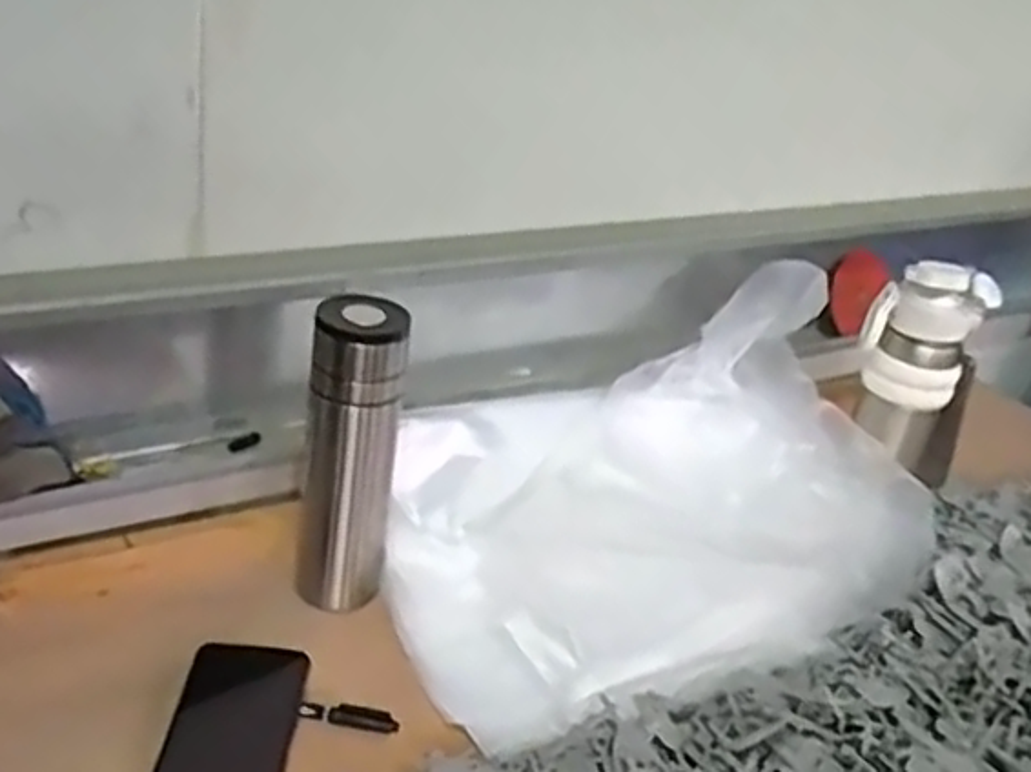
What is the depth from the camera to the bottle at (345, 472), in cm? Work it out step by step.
Edge pixels: (364, 294), (339, 611)
True size across the view ≈ 23.2 cm
Apparent size = √((364 - 339)² + (611 - 294)²) = 318 px
Focal length ≈ 1040 px
Depth = focal length × true size / apparent size = 1040 × 23.2 / 318 = 75.9 cm
